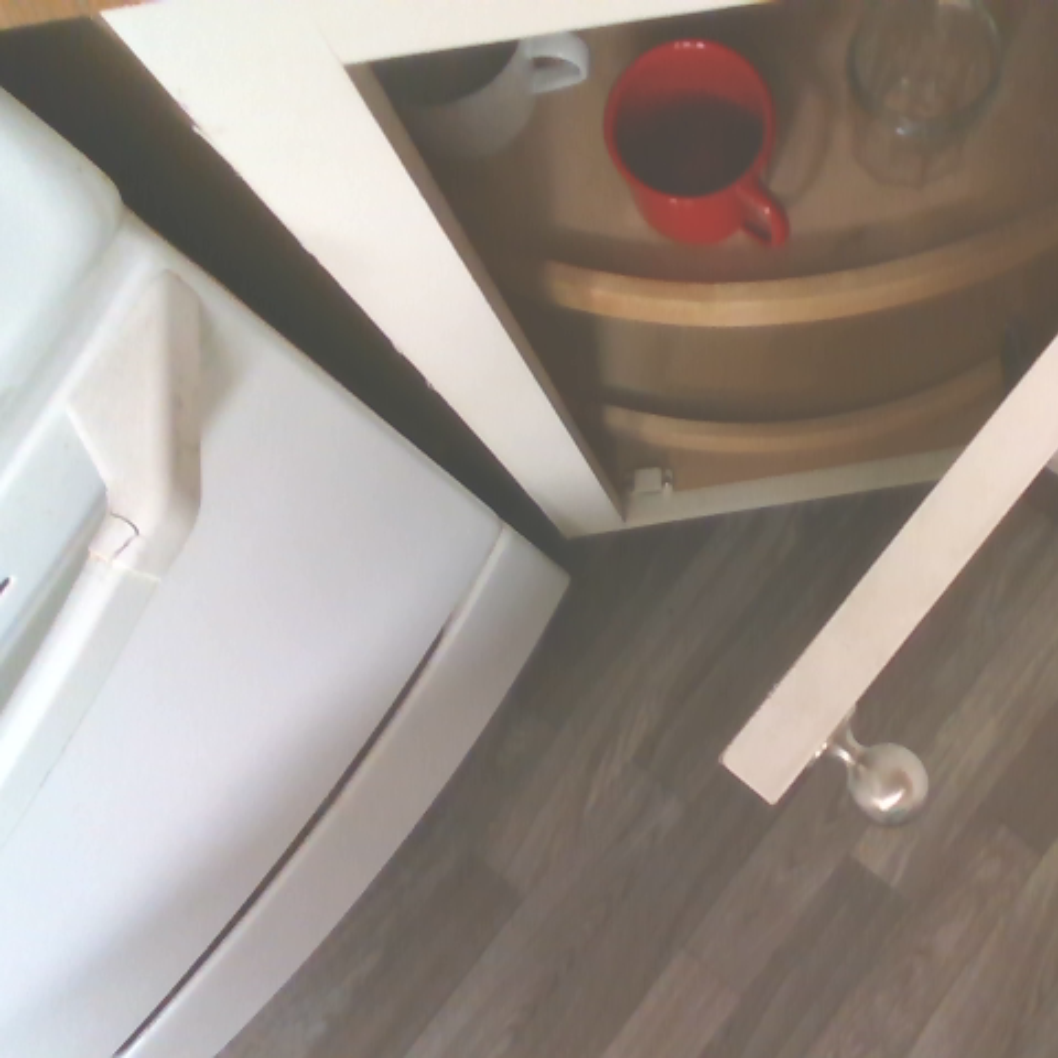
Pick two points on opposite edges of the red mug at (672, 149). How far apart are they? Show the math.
Actual size ≈ 8.7 cm
Endpoints: (612, 157), (771, 137)
Size in the image = √((771 - 612)² + (157 - 137)²) = 160 px
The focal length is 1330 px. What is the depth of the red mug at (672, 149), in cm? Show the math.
Depth = focal length · actual size / size in the image = 1330 · 8.7 / 160 = 72.3 cm
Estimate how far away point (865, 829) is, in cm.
112.3
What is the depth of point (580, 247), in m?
0.752
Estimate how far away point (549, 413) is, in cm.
74.4
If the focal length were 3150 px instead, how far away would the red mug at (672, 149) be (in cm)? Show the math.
Depth = focal length · actual size / size in the image = 3150 · 8.7 / 160 = 171.3 cm
